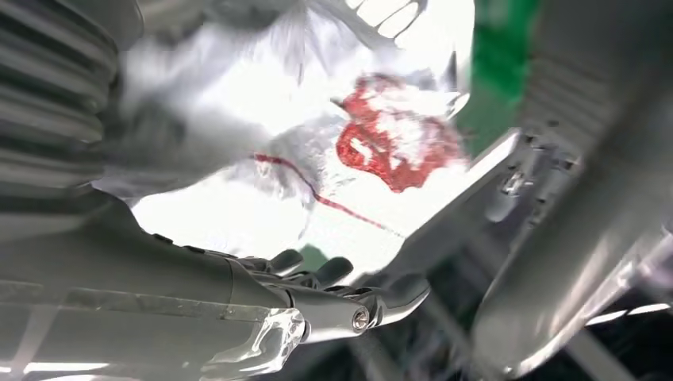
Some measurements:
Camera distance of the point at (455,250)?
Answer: 2.89 m
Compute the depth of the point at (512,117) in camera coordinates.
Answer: 0.67 m
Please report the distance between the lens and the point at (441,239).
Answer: 2.87 m
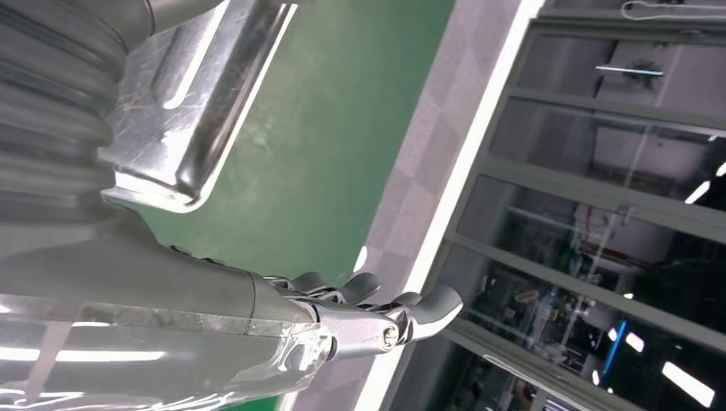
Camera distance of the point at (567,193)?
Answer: 2.46 m
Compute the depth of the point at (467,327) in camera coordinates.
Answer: 2.65 m
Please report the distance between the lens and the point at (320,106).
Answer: 0.49 m
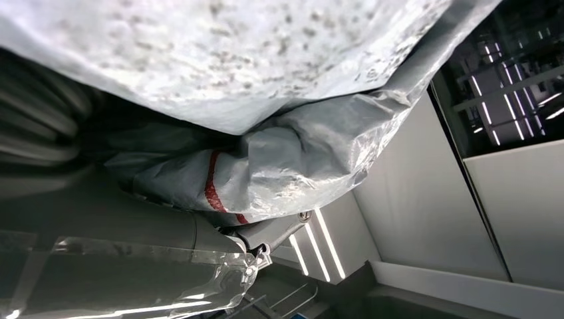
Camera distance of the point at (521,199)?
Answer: 2.63 m
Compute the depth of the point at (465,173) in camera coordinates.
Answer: 2.84 m
